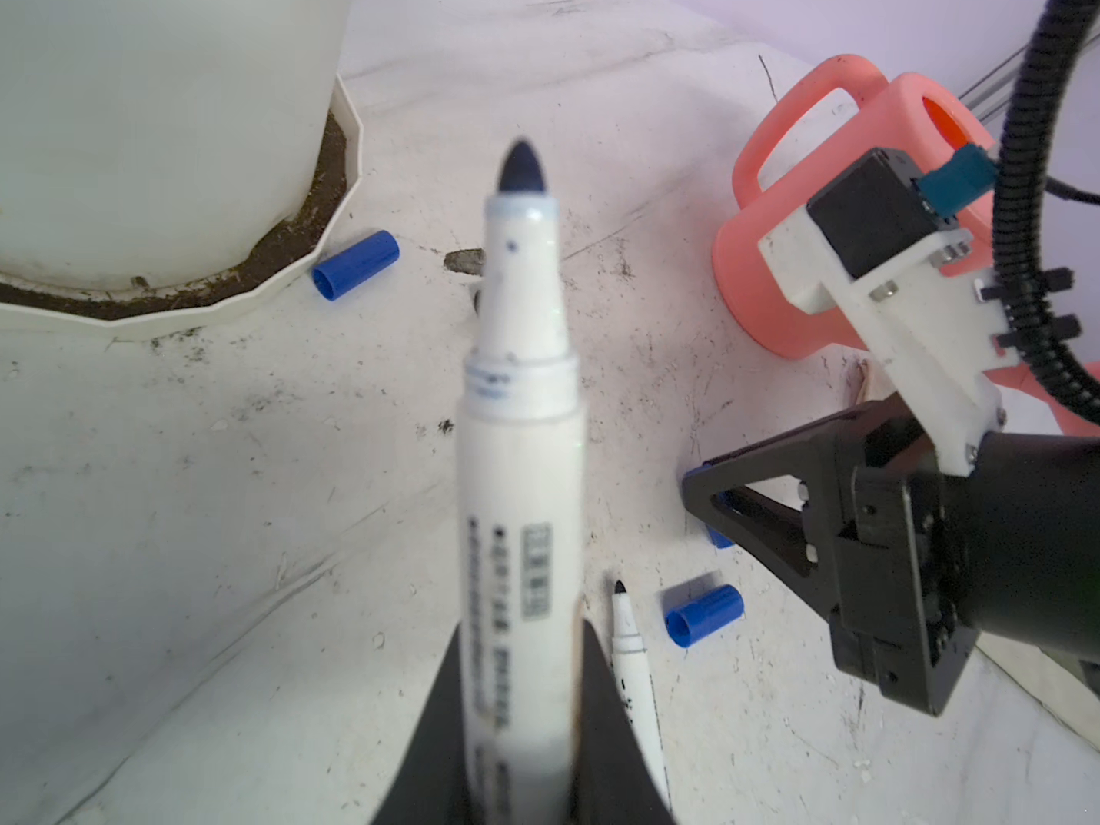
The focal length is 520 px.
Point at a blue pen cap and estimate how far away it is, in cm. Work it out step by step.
Location: (369, 256)
Opposite edges: (316, 287), (395, 240)
Size in the image = √((395 - 316)² + (287 - 240)²) = 92 px
Real size ≈ 3.6 cm
Distance = focal length · real size / size in the image = 520 · 3.6 / 92 = 20.3 cm
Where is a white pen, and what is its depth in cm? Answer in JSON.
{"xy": [503, 685], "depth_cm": 5.4}
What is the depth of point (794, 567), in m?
0.193
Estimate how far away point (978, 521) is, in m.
0.144
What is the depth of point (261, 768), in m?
0.144
